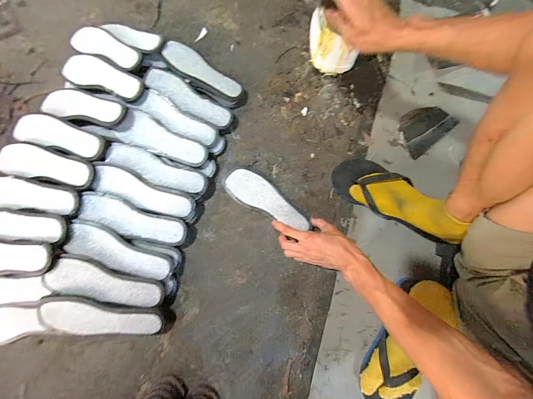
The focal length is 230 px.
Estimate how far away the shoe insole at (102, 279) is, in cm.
48.0
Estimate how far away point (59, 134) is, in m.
0.513
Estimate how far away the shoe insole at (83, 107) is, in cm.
54.6
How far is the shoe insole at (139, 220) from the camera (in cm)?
51.7
